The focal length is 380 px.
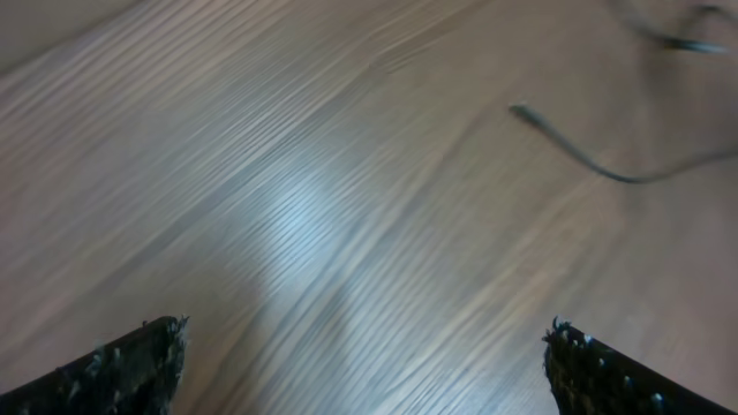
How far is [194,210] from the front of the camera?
0.955 feet

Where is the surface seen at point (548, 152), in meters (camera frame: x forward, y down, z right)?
(0.381, -0.057, 0.182)

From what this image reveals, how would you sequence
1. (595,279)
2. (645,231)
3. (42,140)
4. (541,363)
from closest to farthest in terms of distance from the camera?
1. (42,140)
2. (541,363)
3. (595,279)
4. (645,231)

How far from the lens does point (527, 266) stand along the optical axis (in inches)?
13.98

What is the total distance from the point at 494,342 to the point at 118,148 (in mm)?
350

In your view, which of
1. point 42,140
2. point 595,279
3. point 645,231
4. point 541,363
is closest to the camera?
point 42,140

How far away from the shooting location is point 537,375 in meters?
0.340

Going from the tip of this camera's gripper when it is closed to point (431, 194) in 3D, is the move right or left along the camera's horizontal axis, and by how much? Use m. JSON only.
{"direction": "right", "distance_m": 0.057}

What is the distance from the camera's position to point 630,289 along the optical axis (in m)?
0.380

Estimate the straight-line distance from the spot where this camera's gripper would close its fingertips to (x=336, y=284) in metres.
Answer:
0.217

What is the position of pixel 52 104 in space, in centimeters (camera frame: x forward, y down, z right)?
(27.8, -7.8, -23.9)

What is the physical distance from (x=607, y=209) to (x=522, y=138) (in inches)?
4.64

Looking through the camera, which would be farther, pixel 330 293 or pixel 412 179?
pixel 412 179

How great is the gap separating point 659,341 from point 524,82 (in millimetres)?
300

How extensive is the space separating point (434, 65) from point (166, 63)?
23.8 cm

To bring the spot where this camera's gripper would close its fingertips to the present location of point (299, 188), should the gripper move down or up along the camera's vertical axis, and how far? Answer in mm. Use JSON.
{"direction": "up", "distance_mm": 50}

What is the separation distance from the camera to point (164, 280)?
10.95 inches

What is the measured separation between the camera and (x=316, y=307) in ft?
0.990

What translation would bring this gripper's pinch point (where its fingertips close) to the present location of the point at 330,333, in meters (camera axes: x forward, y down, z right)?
(0.206, 0.067, -0.031)

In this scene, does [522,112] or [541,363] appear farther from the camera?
[522,112]

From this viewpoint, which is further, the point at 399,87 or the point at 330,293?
the point at 399,87

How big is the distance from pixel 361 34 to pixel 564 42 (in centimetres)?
23.2

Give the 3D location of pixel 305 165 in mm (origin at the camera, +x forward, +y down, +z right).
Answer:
(318, -36, -55)

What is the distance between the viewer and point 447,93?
364 mm

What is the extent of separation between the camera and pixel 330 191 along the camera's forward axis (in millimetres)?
320

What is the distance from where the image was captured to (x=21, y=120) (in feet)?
0.892

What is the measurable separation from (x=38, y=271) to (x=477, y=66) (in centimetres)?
40.7
